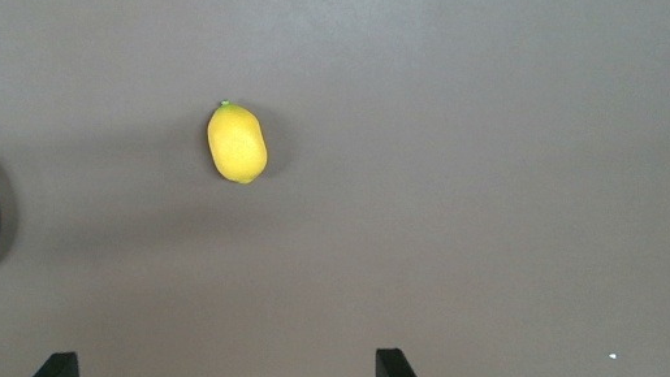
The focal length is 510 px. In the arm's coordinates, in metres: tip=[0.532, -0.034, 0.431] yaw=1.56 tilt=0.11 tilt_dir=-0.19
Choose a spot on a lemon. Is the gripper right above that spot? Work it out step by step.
Lemon: at (237, 143)
Spot straight below the gripper: (255, 151)
Gap right in the image ≈ -0.018 m
Gap up in the image ≈ 0.008 m
Image right, in the arm's axes = (cos(yaw), sin(yaw)) = (cos(1.56), sin(1.56)) = (0.011, 1.000)
Image up, in the arm's axes = (-sin(yaw), cos(yaw)) = (-1.000, 0.011)
Move = gap right × image right + gap up × image up = -0.018 × (0.011, 1.000) + 0.008 × (-1.000, 0.011) = (-0.008, -0.018) m
New position = tip + move = (0.532, -0.034) + (-0.008, -0.018) = (0.524, -0.052) m
Distance to move = √((-0.008)² + (-0.018)²) = 0.01970 m
Lined up (within 0.02 m)? 0.01970 < 0.02, so yes
